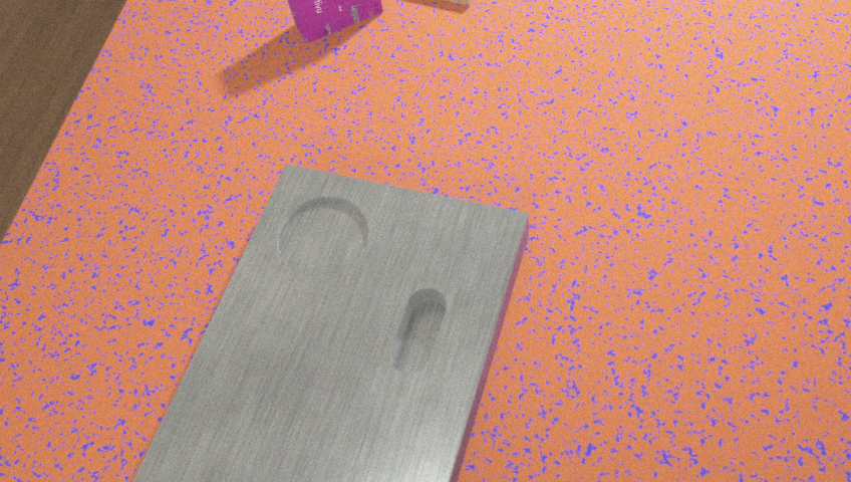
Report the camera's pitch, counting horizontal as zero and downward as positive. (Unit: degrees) About 58°
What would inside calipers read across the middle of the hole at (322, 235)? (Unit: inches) About 1.8 inches
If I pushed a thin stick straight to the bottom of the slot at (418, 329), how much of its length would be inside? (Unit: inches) About 0.5 inches
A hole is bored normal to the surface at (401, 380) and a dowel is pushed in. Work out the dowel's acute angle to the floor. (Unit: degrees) About 90°
